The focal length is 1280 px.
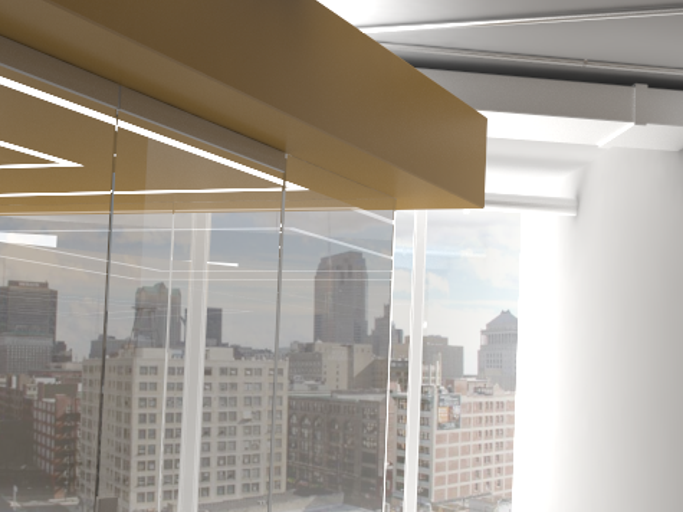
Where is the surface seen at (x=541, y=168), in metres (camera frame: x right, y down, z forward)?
(2.31, -1.01, 14.65)

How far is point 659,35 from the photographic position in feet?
29.8

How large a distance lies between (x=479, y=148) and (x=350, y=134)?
2342 millimetres

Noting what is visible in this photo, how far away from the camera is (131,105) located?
6.36m

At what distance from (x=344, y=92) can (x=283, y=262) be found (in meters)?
1.11

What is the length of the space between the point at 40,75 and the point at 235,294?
6.38ft

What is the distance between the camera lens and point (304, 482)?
7.99 meters

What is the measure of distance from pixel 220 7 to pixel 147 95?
2.09 feet

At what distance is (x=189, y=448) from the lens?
6.80 m

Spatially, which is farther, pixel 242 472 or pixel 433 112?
pixel 433 112

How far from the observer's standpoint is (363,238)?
8.84 metres

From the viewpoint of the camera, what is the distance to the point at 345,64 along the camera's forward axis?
7411 millimetres

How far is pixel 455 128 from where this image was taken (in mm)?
9091

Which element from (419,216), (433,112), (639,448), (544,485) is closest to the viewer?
(433,112)

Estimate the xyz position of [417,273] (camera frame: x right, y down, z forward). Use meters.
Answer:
(1.01, 0.24, 16.86)

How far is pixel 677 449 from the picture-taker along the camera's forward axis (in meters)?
10.8

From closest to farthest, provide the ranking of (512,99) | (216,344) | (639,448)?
1. (216,344)
2. (512,99)
3. (639,448)

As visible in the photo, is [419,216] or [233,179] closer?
[233,179]

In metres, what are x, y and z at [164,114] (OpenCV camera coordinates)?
(-0.88, -0.71, 6.62)

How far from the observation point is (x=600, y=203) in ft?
44.5

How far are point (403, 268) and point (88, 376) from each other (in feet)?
36.2

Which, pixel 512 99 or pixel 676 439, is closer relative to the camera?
pixel 512 99

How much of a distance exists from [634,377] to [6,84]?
26.1 feet
